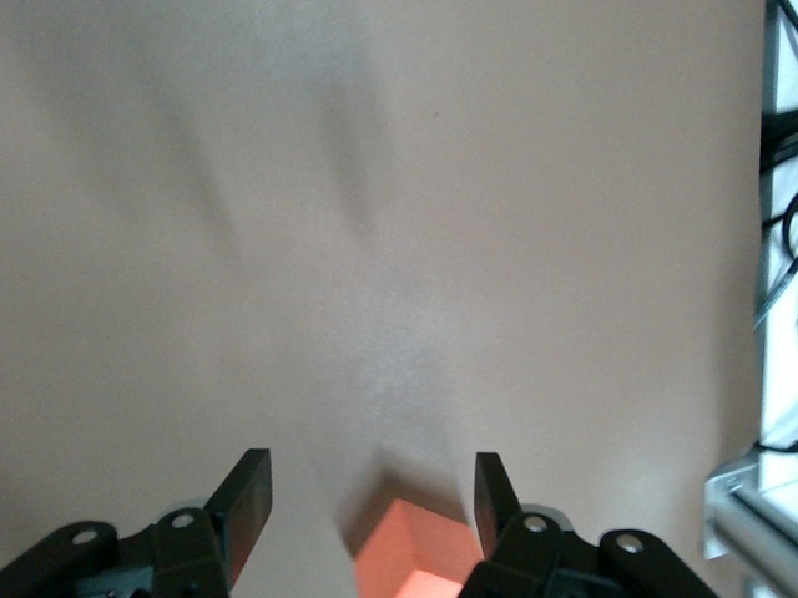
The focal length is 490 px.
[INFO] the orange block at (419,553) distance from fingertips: 14.0 centimeters.
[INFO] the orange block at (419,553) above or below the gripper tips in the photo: Below.
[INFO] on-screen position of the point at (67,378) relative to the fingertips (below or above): Above.
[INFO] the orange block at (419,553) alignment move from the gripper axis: 2.0 centimeters right / 9.1 centimeters down.
